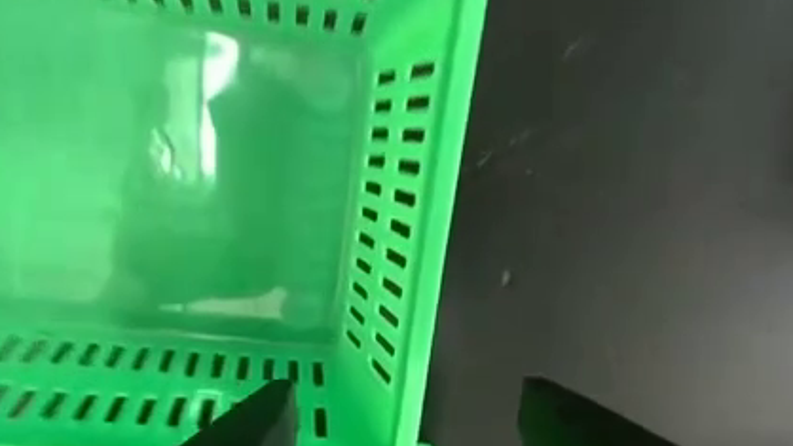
(1) Check: the top green basket at (110, 167) lies to the left of the end effector? Yes or no?
Solution: yes
(2) How far in the gripper's pointing direction does the top green basket at (110, 167) lie beyond the fingertips? Round it.
Solution: 8 cm
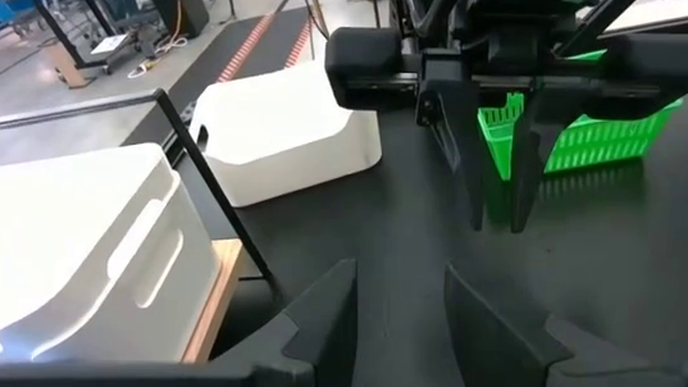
(3) Check: the green basket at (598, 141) lies to the left of the end effector? Yes or no?
Solution: no
(4) How far in the gripper's pointing direction does the green basket lie beyond the fingertips? Round it.
Solution: 25 cm
